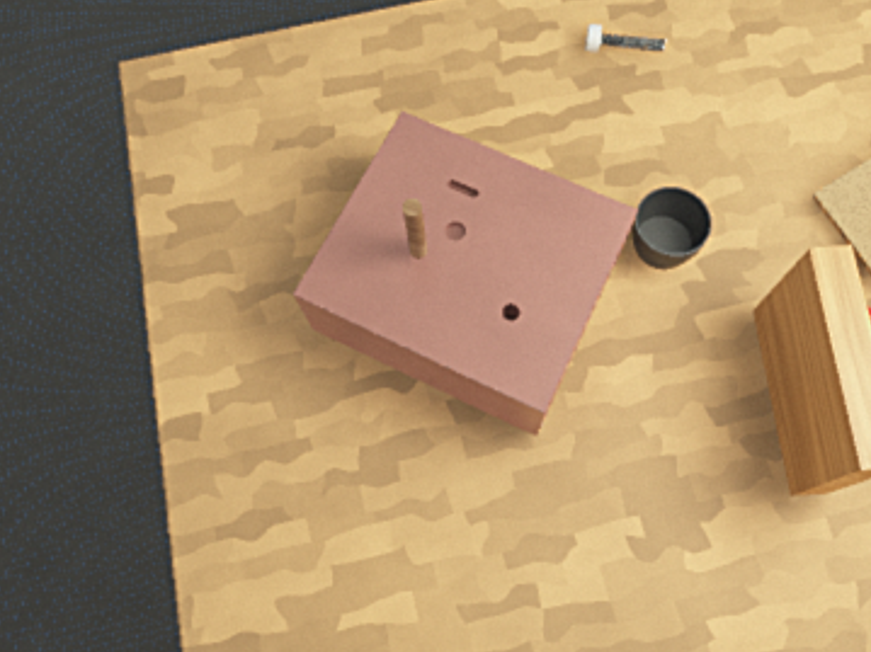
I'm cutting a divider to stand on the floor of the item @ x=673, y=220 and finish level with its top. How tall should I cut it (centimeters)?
around 3.4 cm
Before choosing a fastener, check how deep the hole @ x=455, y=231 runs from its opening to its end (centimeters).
around 0.6 cm
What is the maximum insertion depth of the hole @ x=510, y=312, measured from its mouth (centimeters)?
around 2.0 cm
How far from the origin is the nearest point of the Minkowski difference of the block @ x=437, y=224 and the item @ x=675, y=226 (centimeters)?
around 0.5 cm
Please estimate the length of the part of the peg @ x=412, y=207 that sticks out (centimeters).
around 5.8 cm
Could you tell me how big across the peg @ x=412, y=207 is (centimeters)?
around 1.0 cm
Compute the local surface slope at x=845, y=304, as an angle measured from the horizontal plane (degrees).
around 0 deg
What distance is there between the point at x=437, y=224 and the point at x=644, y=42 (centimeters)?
around 22.6 cm
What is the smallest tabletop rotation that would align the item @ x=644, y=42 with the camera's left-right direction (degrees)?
around 9 deg
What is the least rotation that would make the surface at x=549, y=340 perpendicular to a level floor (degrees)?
around 90 deg
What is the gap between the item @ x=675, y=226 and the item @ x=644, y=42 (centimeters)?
around 12.3 cm
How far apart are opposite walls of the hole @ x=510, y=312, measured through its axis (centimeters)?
around 1.0 cm
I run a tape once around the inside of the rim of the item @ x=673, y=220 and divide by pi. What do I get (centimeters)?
around 4.5 cm
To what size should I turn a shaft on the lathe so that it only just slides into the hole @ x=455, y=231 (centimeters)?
around 1.2 cm
